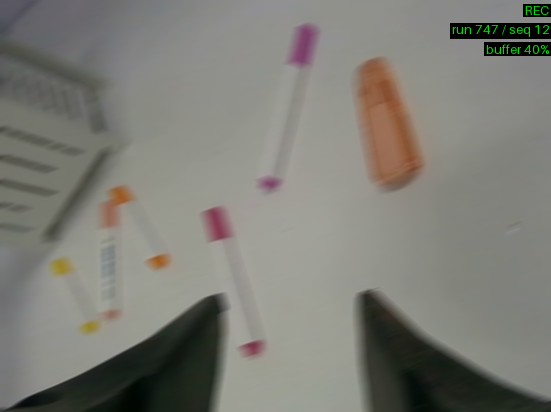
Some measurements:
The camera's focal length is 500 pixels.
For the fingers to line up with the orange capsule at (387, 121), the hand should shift 5 cm right.
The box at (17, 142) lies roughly 43 cm from the fingertips.
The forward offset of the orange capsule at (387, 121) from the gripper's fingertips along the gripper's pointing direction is 16 cm.
